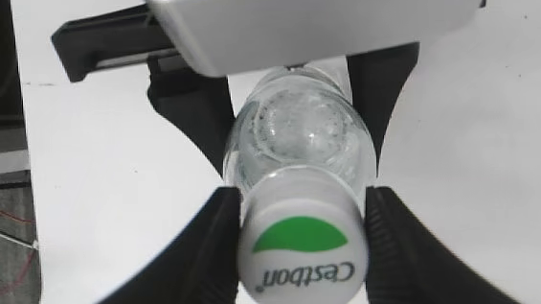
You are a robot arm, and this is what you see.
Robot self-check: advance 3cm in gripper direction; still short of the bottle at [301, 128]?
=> Yes
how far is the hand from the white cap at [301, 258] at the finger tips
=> 1.7cm
